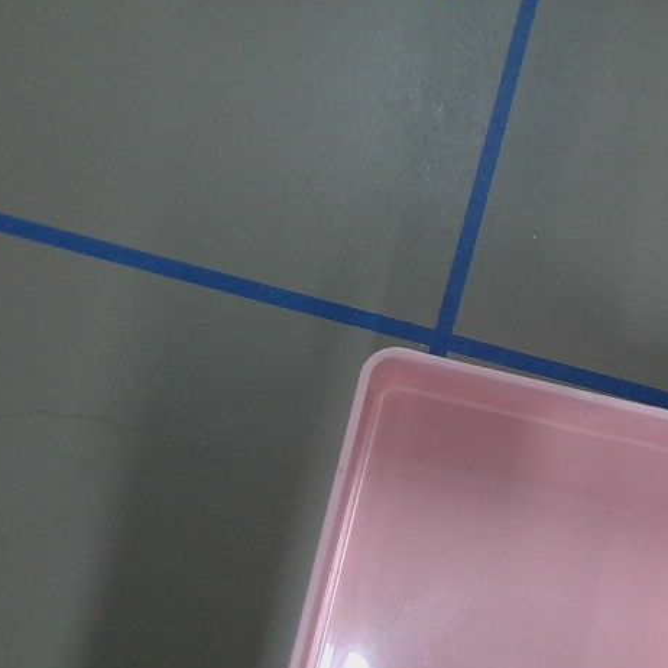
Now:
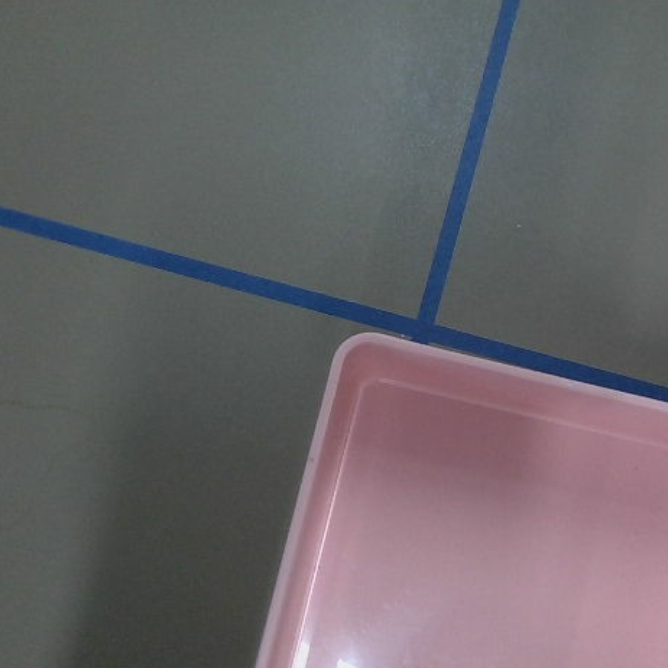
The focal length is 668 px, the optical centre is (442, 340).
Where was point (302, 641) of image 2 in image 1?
[327, 643]
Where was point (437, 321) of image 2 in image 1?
[455, 331]
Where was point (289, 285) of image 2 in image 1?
[311, 296]
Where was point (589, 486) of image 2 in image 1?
[603, 491]
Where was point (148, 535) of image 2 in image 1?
[176, 540]
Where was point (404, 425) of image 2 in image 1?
[423, 433]
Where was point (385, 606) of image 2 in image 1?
[406, 608]
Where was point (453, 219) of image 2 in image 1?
[469, 230]
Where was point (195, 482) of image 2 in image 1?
[222, 488]
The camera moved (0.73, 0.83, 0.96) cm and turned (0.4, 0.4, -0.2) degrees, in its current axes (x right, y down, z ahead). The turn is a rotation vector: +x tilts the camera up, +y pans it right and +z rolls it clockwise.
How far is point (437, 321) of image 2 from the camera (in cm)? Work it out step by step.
Same point in image 1: (455, 331)
Lens distortion: small
Corrected for the turn = (455, 331) rotated by (-0.4, -0.4, 0.2) degrees = (450, 336)
Disparity in y = 336 - 321 = 15 px
Pixels from centre = 336 - 340 = -4 px
Depth = (focal length * move down - pixels from centre * move ahead) / disparity = (668 * 0.83 - (-4) * 0.96) / 15 = (554.44 - (-3.84)) / 15 = 558.28 / 15 = 37.2 cm
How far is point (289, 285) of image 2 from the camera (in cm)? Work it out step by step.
Same point in image 1: (311, 296)
Lens distortion: small
Corrected for the turn = (311, 296) rotated by (-0.4, -0.4, 0.2) degrees = (306, 300)
Disparity in x = 306 - 289 = 17 px
Pixels from centre = 306 - 442 = -136 px
Depth = (focal length * move right - pixels from centre * move ahead) / disparity = (668 * 0.73 - (-136) * 0.96) / 17 = (487.64 - (-130.56)) / 17 = 618.2 / 17 = 36.4 cm
